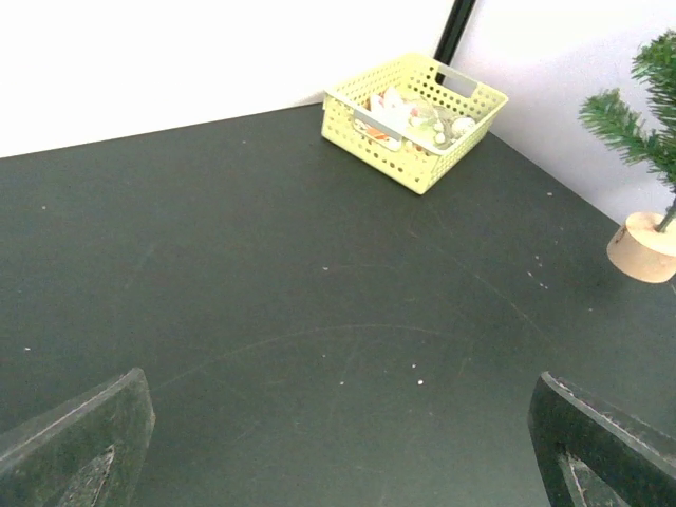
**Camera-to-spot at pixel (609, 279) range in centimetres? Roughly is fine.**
about 58 cm

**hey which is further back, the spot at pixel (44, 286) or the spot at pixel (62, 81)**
the spot at pixel (62, 81)

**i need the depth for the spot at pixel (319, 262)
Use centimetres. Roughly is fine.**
about 48 cm

